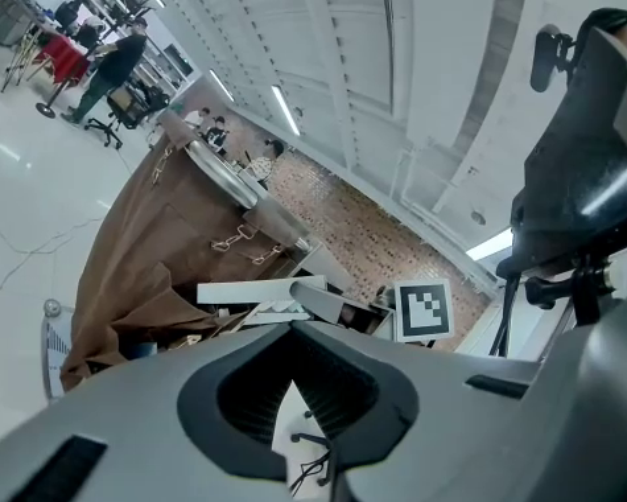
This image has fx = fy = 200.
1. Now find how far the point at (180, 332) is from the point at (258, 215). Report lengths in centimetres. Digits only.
33.7
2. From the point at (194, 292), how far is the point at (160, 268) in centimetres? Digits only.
8.4
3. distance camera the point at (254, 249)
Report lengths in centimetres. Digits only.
35.1
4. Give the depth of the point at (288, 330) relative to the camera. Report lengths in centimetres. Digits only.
10.3
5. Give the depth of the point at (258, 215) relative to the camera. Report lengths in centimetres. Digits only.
27.8
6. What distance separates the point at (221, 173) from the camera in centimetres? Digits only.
22.3
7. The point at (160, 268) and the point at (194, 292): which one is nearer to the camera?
point at (160, 268)
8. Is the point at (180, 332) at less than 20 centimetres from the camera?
no
